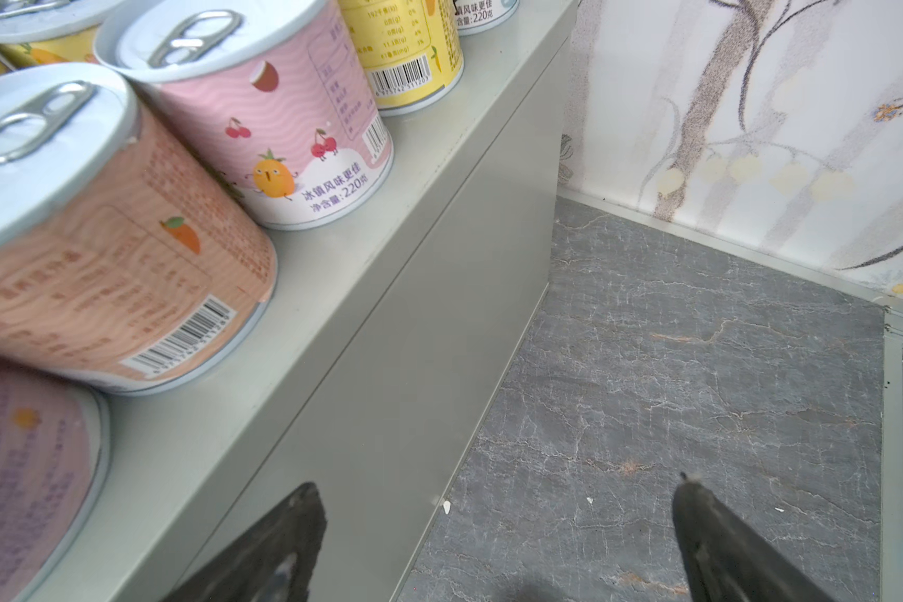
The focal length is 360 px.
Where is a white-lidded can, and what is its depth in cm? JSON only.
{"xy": [129, 267], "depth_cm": 9.2}
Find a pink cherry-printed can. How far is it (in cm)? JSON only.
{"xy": [248, 70], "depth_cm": 10.2}
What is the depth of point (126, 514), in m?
0.103
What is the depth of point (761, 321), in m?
0.491
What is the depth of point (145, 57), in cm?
10.8
